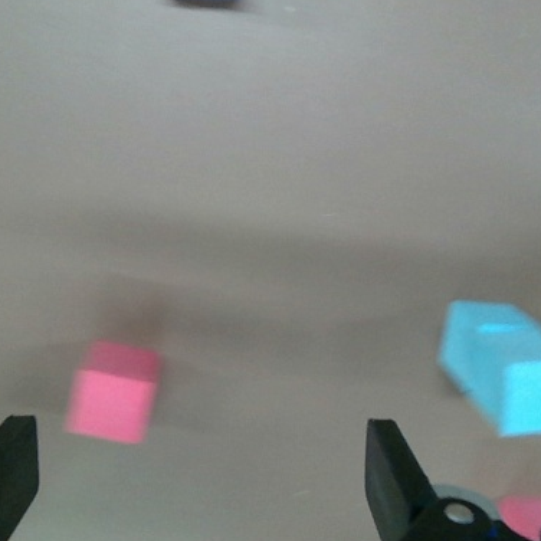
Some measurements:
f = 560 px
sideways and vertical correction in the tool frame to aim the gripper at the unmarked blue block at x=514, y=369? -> Move the gripper 8.5 in to the right and 2.8 in down.
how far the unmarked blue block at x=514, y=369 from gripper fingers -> The gap is 13.3 in.
